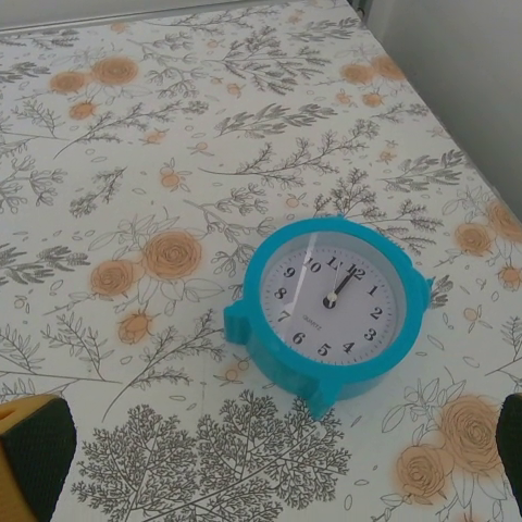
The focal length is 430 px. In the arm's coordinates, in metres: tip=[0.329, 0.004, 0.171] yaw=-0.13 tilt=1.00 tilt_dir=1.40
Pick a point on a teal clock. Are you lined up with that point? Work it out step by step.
Teal clock: pixel (328, 303)
Where the gripper would land if lowered vertically: (267, 477)
Gap right in the picture ≈ 0.035 m
Gap up in the picture ≈ 0.090 m
Picture right, in the arm's axes = (cos(yaw), sin(yaw)) = (cos(-0.13), sin(-0.13)) = (0.992, -0.130)
Picture up, in the arm's axes = (-sin(yaw), cos(yaw)) = (0.130, 0.992)
Move = gap right * picture right + gap up * picture up = 0.035 * (0.992, -0.130) + 0.090 * (0.130, 0.992) = (0.046, 0.085) m
Target = tip + move = (0.329, 0.004) + (0.046, 0.085) = (0.375, 0.089) m
Distance to move = sqrt(0.046^2 + 0.085^2) = 0.097 m
Lined up (within 0.02 m)? 0.097 >= 0.02, so no
